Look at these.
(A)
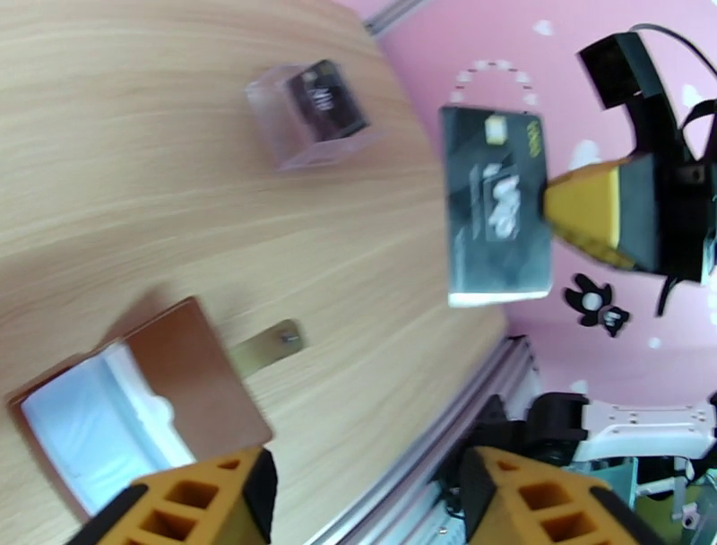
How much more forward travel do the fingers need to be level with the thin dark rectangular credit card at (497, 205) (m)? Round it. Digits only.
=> 0.09
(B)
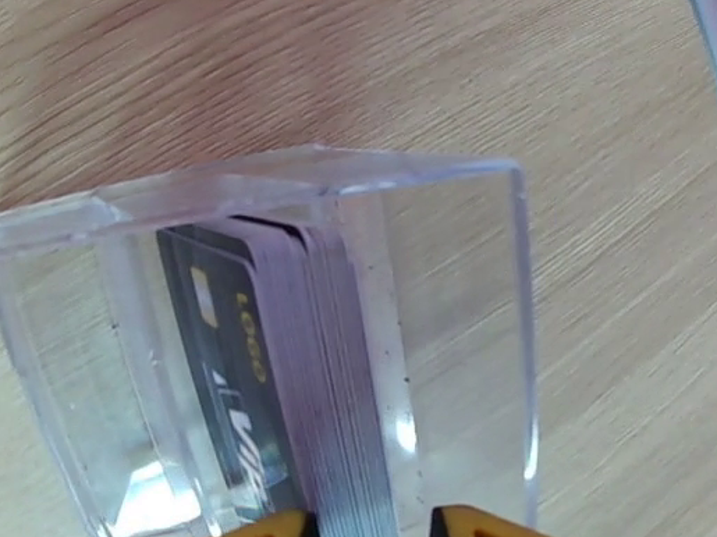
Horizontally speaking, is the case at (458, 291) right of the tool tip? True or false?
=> True.
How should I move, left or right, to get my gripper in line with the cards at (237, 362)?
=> left
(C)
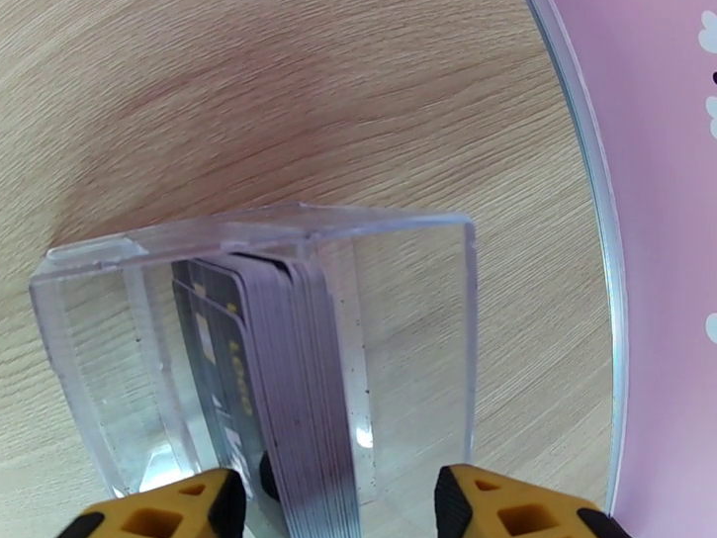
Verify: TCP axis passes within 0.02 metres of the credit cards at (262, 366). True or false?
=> False.
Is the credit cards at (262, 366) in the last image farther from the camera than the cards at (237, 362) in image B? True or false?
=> False.
